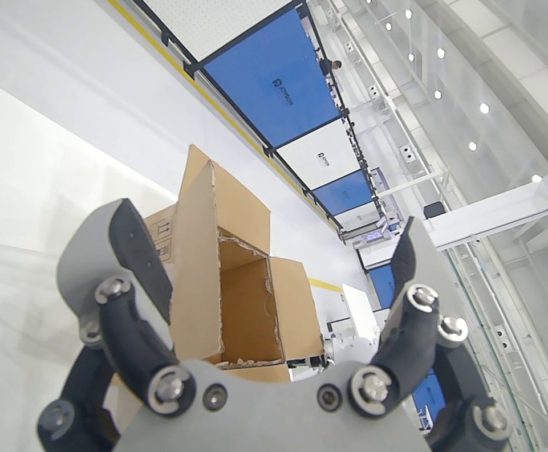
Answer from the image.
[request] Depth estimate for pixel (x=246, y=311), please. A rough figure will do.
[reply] ~2 feet
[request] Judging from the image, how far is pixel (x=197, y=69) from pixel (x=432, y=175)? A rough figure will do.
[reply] ~21 feet
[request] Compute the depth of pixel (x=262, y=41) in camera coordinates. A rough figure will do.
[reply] ~7 feet
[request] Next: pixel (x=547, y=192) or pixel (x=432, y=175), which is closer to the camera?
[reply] Pixel (x=547, y=192)
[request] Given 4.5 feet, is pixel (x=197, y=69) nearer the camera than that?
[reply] Nope
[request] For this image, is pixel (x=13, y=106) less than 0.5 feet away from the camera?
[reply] Nope
